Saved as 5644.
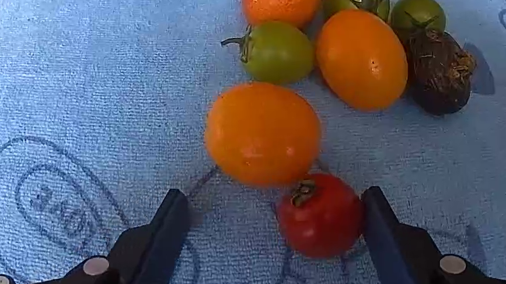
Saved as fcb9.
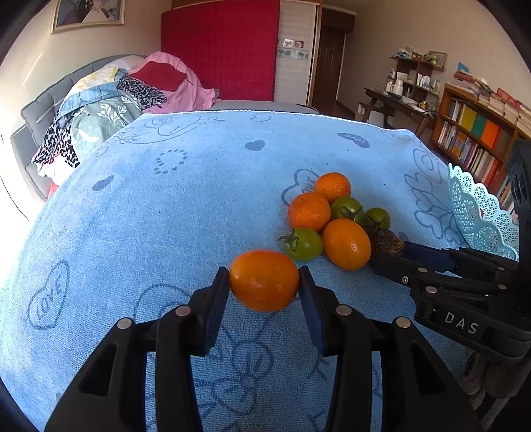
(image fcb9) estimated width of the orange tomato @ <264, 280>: 3.9 centimeters
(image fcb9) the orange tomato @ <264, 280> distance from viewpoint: 10.4 centimeters
